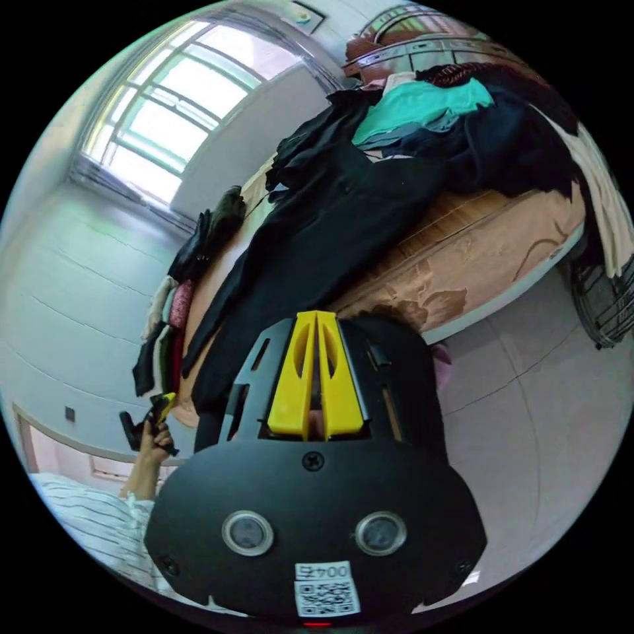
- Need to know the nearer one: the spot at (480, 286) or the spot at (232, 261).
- the spot at (480, 286)
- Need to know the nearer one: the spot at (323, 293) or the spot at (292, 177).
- the spot at (323, 293)
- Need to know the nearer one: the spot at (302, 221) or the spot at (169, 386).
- the spot at (302, 221)
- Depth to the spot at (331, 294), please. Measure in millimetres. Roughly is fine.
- 290 mm
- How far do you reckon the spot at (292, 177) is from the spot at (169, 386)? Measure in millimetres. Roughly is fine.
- 1101 mm
